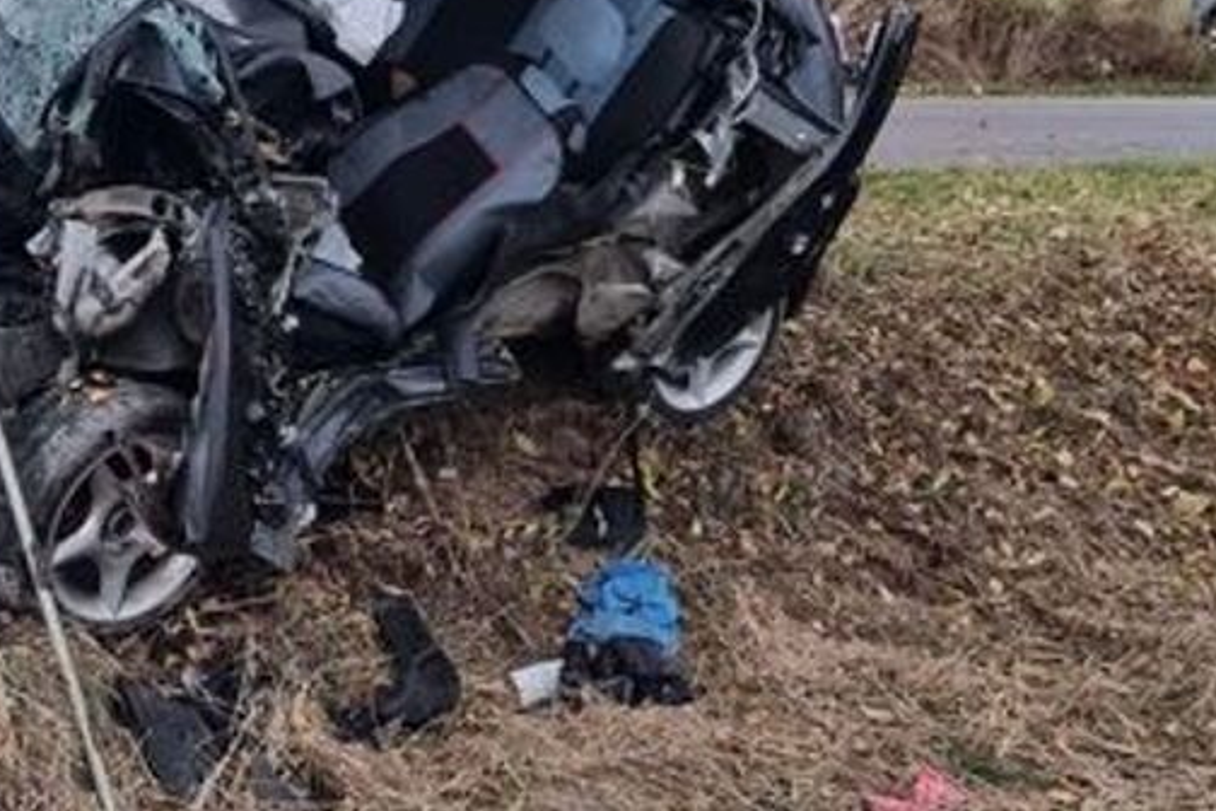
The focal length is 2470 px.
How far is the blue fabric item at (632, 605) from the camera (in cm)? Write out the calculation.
Edges: (570, 616), (683, 616)
Physical span: about 30.9 cm
Span in pixels = 683 - 570 = 113 px
Distance from the camera = focal length * physical span / span in pixels = 2470 * 30.9 / 113 = 675.4 cm
